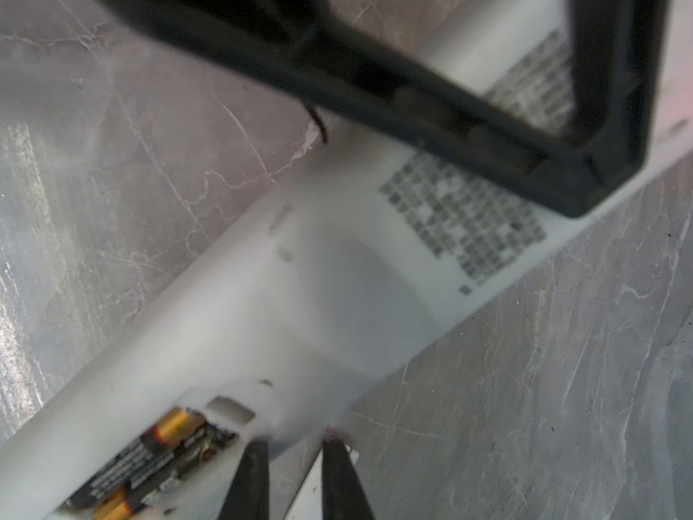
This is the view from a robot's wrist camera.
what depth is the point at (579, 280) at
I need it in inches. 13.6 inches
From where this photo was taken, how far away is the point at (101, 218)? I need it in inches. 7.7 inches
Is it the case that the point at (150, 342) is closer to the camera than the point at (624, 330)? (yes/no) yes
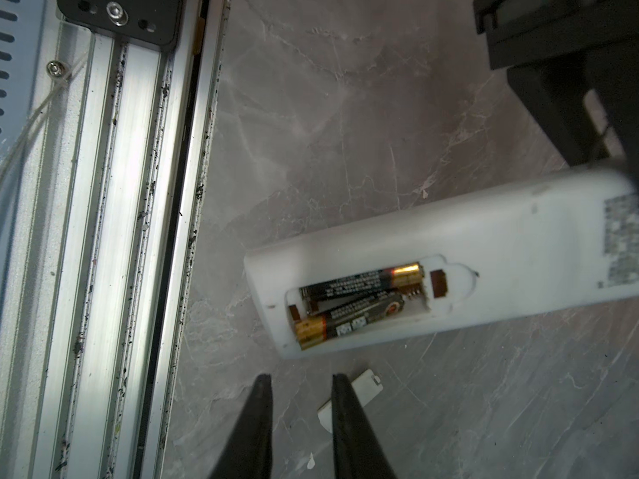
what depth is the point at (516, 350) at
I need it in inches. 13.2 inches
From where this photo was taken, how far away is the point at (72, 25)? I need it in inches. 7.1 inches
Is it the case that the point at (153, 192) is closer to the camera than the point at (284, 375)? (yes/no) yes
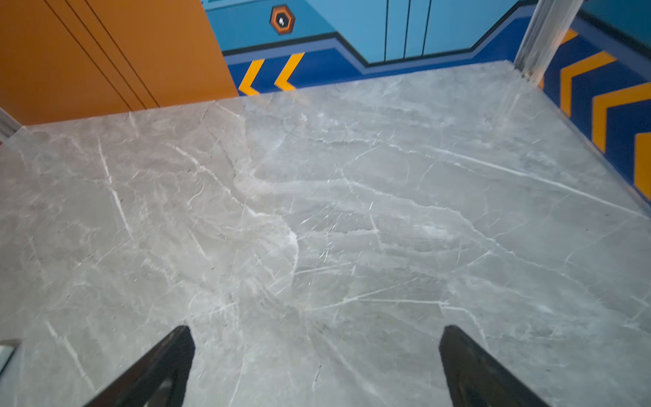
what depth is the point at (465, 234) at
I need it in inches. 10.7 inches
From where this photo was taken, how far away is the point at (447, 113)? I need it in inches. 15.4 inches
Is it the case that the point at (165, 349) is closer to the camera than the point at (228, 258)? (yes/no) yes
